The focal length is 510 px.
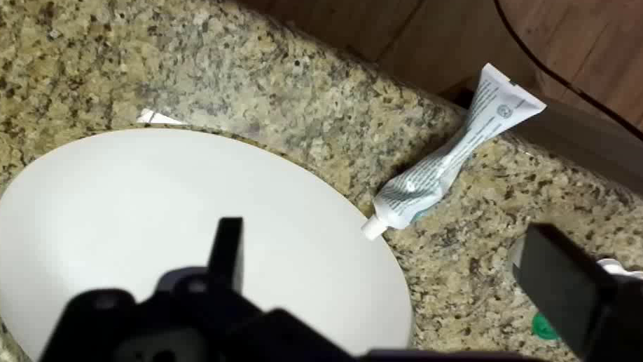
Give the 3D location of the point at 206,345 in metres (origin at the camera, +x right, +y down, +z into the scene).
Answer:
(-0.023, 0.033, 0.103)

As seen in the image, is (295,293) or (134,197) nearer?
(134,197)

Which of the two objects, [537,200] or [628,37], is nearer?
[537,200]

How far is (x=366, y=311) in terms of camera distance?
0.486m

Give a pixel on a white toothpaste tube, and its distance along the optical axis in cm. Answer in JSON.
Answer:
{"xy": [440, 165], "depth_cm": 40.7}

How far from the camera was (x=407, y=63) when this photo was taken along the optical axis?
1.214 metres

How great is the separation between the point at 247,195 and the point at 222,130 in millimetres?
60

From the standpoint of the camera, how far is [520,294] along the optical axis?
48.0cm

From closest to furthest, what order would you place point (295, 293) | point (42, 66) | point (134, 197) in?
point (42, 66) < point (134, 197) < point (295, 293)

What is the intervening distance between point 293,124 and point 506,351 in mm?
299

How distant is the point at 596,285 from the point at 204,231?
1.196 feet

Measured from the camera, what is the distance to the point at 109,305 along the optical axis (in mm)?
101

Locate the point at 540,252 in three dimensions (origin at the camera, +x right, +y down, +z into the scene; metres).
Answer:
(0.064, 0.021, 0.154)

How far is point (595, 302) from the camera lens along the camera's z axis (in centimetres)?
12.9

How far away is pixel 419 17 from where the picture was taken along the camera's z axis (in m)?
1.185

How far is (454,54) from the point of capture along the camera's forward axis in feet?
3.978

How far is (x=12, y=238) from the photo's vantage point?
44.6 centimetres

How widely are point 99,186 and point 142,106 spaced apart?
8.3cm
